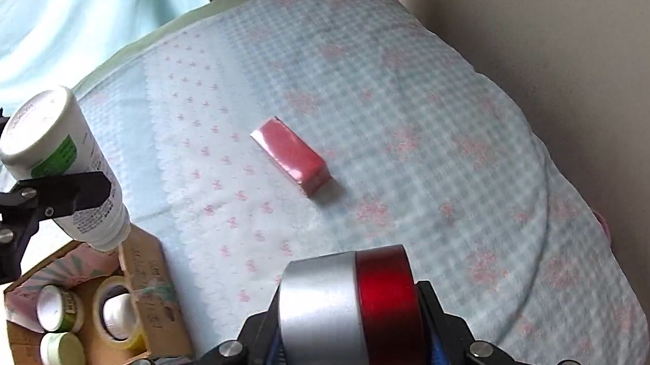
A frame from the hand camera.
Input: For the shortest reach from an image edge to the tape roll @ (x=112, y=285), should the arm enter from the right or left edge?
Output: left
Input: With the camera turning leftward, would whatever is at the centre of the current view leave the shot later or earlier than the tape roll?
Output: earlier
